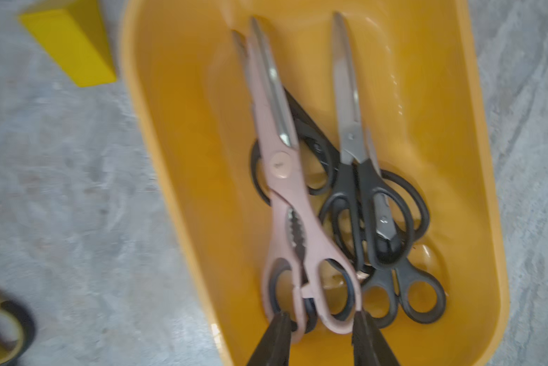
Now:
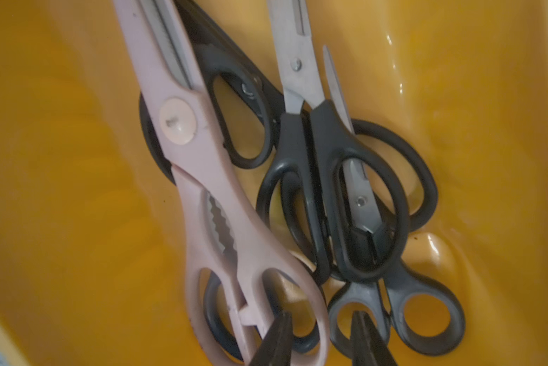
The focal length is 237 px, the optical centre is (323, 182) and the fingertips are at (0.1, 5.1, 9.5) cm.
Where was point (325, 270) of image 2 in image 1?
[360, 262]
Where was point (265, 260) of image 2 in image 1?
[326, 253]
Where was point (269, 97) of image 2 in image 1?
[333, 152]
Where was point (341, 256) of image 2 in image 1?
[371, 254]
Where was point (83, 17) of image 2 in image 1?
[222, 95]
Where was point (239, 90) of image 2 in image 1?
[312, 146]
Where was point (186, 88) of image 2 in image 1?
[289, 147]
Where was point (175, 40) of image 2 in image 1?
[288, 120]
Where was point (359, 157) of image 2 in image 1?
[385, 192]
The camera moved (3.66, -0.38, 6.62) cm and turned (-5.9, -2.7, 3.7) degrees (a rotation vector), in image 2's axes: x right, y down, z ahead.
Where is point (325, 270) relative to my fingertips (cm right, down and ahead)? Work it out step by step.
In image 1: (360, 262)
Lens distortion: small
Corrected for the turn = (360, 262) rotated by (5.9, 2.7, -3.7) degrees = (375, 233)
Disparity in x = 375 - 325 = 50 px
Pixels from centre = 375 - 323 = 52 px
Depth = (focal length * move right - pixels from centre * move ahead) / disparity = (237 * 3.66 - 52 * 6.62) / 50 = (867.42 - 344.24) / 50 = 523.18 / 50 = 10.5 cm
Right of the camera: about 0.1 cm
Down from the camera: about 3.7 cm
Offset = (right, down, depth) - fingertips = (0.1, 3.7, 10.5) - (0.1, 5.1, 9.5) = (0.0, -1.4, 1.0) cm
Is that point where the fingertips would close? no
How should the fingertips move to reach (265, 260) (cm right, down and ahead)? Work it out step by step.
In image 1: (326, 253)
Lens distortion: small
Corrected for the turn = (326, 253) rotated by (5.9, 2.7, -3.7) degrees = (341, 227)
Disparity in x = 341 - 265 = 76 px
Pixels from centre = 341 - 323 = 18 px
Depth = (focal length * move right - pixels from centre * move ahead) / disparity = (237 * 3.66 - 18 * 6.62) / 76 = (867.42 - 119.16) / 76 = 748.26 / 76 = 9.8 cm
Right of the camera: about -2.4 cm
Down from the camera: about 3.0 cm
Offset = (right, down, depth) - fingertips = (-2.4, 3.0, 9.8) - (0.1, 5.1, 9.5) = (-2.5, -2.1, 0.3) cm
Is that point where the fingertips would close? maybe
